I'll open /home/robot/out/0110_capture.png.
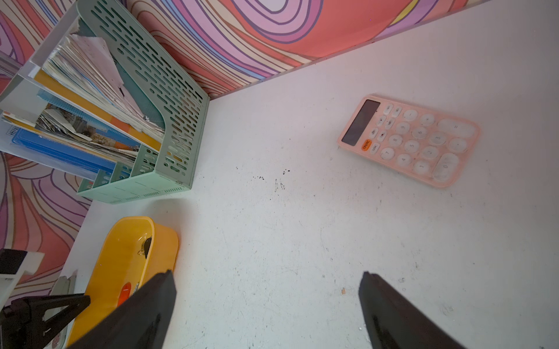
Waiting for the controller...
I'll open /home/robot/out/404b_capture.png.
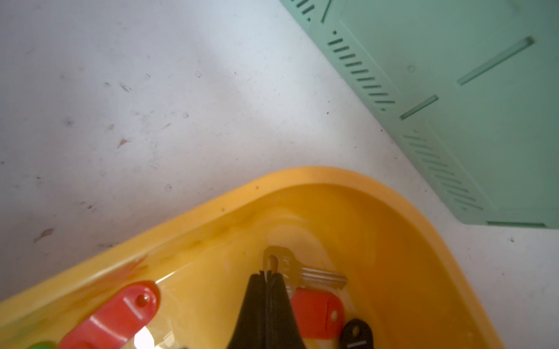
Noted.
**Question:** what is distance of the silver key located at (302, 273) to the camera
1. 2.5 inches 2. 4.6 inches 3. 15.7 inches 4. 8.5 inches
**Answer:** 2

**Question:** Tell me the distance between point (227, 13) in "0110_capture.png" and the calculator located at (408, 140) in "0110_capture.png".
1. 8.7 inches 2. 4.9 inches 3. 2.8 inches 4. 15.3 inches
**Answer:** 4

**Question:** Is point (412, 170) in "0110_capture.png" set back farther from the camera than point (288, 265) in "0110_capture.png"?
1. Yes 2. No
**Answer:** 2

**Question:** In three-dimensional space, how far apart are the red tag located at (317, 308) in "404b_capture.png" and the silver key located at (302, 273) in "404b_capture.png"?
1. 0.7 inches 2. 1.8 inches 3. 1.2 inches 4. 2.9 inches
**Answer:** 1

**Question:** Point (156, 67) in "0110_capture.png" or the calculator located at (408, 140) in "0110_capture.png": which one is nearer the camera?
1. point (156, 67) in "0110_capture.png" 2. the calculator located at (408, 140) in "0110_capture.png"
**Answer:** 2

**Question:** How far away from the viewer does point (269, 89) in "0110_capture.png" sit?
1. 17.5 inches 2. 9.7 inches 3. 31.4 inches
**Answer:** 1

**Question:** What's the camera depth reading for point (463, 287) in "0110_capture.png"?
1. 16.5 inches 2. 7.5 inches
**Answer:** 2

